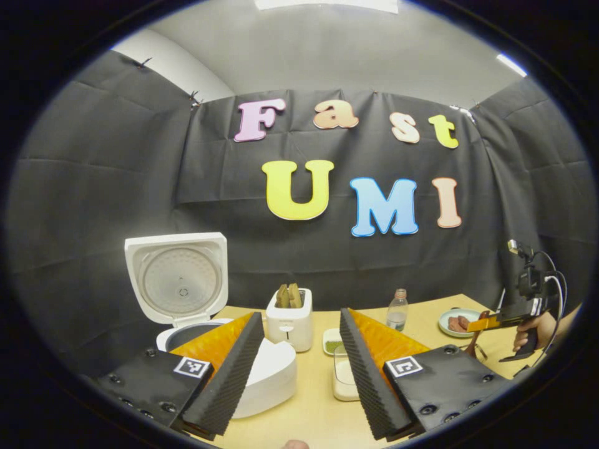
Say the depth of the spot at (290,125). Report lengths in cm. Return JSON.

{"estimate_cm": 96.1}

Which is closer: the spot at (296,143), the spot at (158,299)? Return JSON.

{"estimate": "spot at (158,299)"}

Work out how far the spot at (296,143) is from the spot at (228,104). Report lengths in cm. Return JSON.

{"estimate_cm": 57.9}

